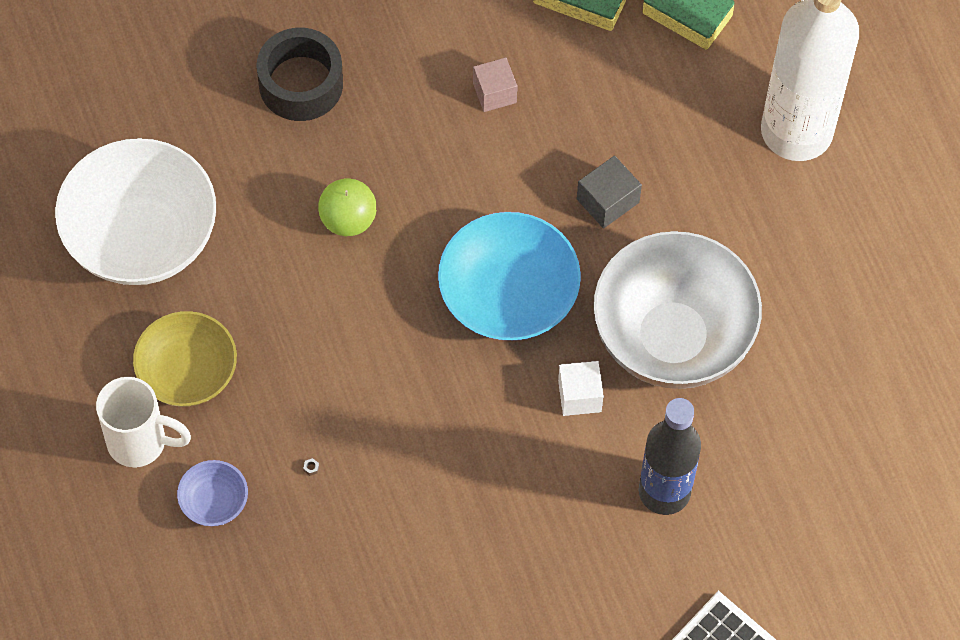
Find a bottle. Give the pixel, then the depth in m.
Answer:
(809,78), 3.257 m

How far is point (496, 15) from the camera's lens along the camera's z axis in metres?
3.516

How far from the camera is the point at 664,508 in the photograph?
10.582ft

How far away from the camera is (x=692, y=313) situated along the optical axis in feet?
10.975

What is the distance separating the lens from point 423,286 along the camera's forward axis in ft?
11.024

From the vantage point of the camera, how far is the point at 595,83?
3.477 meters

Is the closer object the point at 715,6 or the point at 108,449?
the point at 108,449

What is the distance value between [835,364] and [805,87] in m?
0.324

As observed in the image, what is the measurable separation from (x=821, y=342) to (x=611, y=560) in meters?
0.368

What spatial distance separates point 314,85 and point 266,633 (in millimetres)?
698

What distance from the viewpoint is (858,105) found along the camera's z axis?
3.469 meters

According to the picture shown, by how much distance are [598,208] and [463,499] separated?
0.388 m

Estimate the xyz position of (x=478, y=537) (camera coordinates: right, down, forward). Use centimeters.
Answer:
(-0.2, 24.5, 322.9)

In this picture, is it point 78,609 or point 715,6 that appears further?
point 715,6

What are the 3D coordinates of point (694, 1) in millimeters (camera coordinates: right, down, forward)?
(261, -388, 3489)

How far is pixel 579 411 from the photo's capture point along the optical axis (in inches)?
129.40

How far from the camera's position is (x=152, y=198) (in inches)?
133.77
